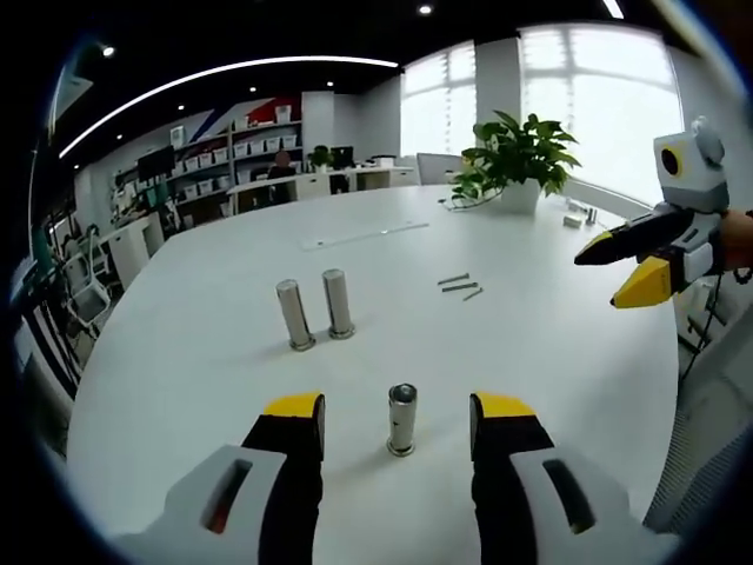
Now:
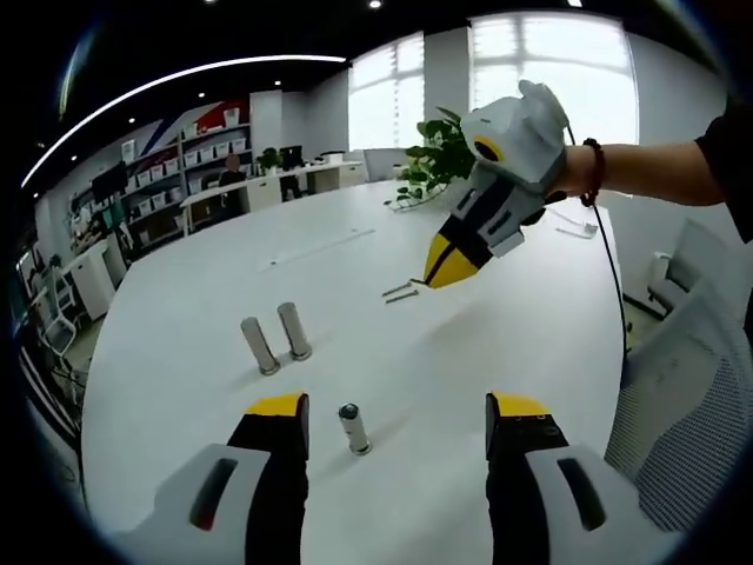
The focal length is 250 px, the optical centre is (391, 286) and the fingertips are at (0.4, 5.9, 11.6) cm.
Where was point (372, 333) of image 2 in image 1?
[425, 319]
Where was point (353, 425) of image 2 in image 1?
[405, 412]
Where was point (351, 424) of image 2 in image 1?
[403, 410]
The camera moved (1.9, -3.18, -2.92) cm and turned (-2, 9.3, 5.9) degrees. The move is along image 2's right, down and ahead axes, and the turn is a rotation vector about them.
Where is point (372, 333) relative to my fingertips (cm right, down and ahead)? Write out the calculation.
Match in image 1: (425, 319)
Lens distortion: small
With the camera's turn undone = (425, 319) rotated by (2, -9.3, -5.9) degrees = (387, 308)
Shift in y = 308 - 333 = -25 px
Pixels from centre = 308 - 286 = 22 px
Depth = (focal length * move down - pixels from centre * move ahead) / shift = (250 * (-3.18) - 22 * (-2.92)) / (-25) = (-795 - (-64.24)) / (-25) = -730.76 / (-25) = 29.2 cm
Right of the camera = (x - centre x) * depth / focal length = (372 - 391) * 29.2 / 250 = -2.2 cm
Down from the camera = (y - centre y) * depth / focal length = (333 - 286) * 29.2 / 250 = 5.5 cm
From the fingertips = (right, down, depth) - fingertips = (-2.2, 5.5, 29.2) - (0.4, 5.9, 11.6) = (-2.6, -0.4, 17.6) cm
Between the fingers? no
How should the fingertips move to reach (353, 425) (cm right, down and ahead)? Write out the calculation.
Match in image 1: (405, 412)
Lens distortion: too large to triangulate
Depth ≈ 14.0 cm
Right of the camera ≈ -2.4 cm
Down from the camera ≈ 8.8 cm
From the fingertips = (right, down, depth) - fingertips = (-2.4, 8.8, 14.0) - (0.4, 5.9, 11.6) = (-2.8, 2.9, 2.4) cm
Between the fingers? no
